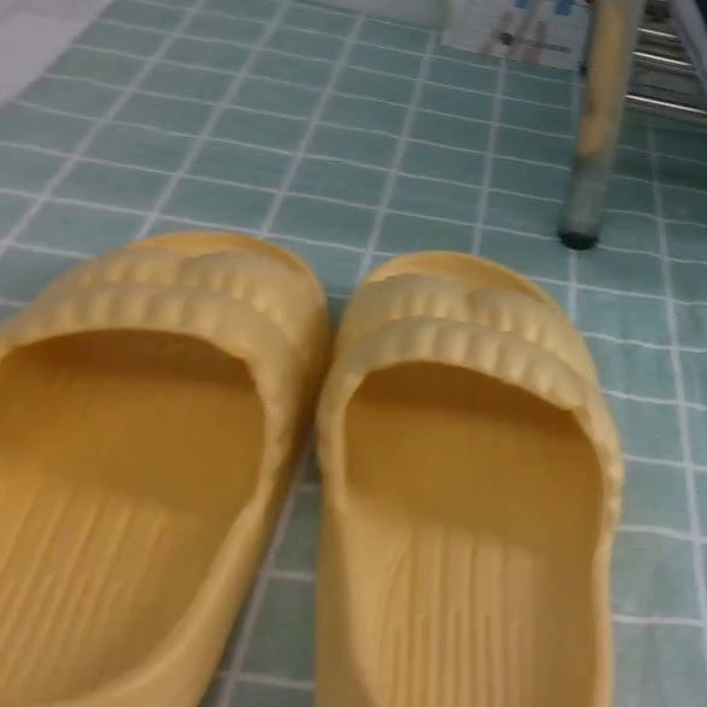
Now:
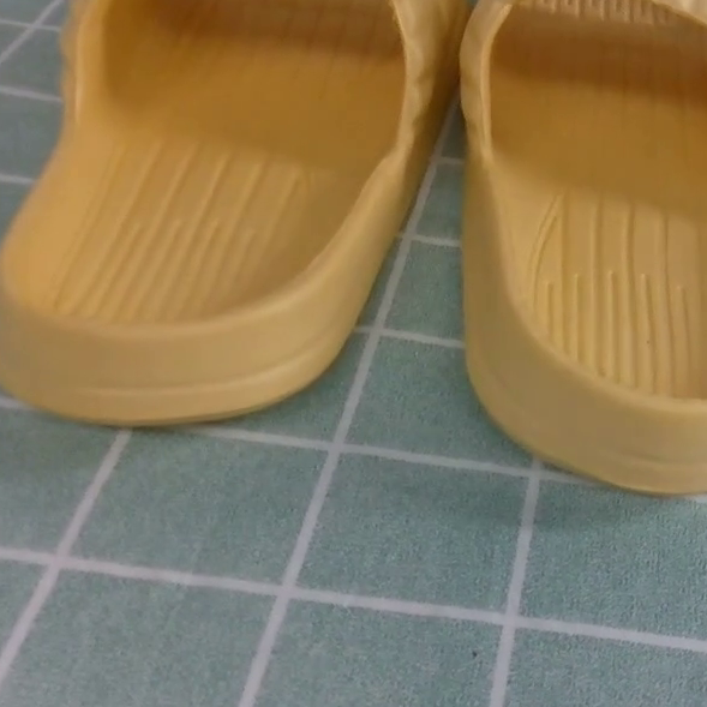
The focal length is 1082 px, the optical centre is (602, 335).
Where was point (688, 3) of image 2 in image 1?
[518, 374]
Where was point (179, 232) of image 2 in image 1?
[46, 592]
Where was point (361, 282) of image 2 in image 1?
[219, 638]
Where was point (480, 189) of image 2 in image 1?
[333, 540]
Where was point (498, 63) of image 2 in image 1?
[358, 395]
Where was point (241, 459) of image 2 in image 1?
out of view
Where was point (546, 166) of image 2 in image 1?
[398, 501]
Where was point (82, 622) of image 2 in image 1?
out of view
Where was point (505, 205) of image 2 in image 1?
[358, 553]
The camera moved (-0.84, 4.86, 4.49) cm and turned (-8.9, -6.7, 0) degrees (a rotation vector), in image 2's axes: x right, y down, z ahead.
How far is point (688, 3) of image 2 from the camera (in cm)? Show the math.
In image 1: (518, 374)
Lens distortion: small
Corrected for the turn = (518, 374) rotated by (8.9, 6.7, 0) degrees = (645, 205)
Parallax in y = 205 - 3 = 202 px
Pixels from centre = 205 - 335 = -130 px
Depth = (focal length * move down - pixels from centre * move ahead) / parallax = (1082 * 4.86 - (-130) * 4.49) / 202 = (5258.52 - (-583.7)) / 202 = 5842.22 / 202 = 28.9 cm
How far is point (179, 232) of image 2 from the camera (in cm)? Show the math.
In image 1: (46, 592)
Lens distortion: small
Corrected for the turn = (46, 592) rotated by (8.9, 6.7, 0) degrees = (208, 411)
Parallax in y = 411 - 232 = 179 px
Pixels from centre = 411 - 335 = 76 px
Depth = (focal length * move down - pixels from centre * move ahead) / parallax = (1082 * 4.86 - 76 * 4.49) / 179 = (5258.52 - 341.24) / 179 = 4917.28 / 179 = 27.5 cm
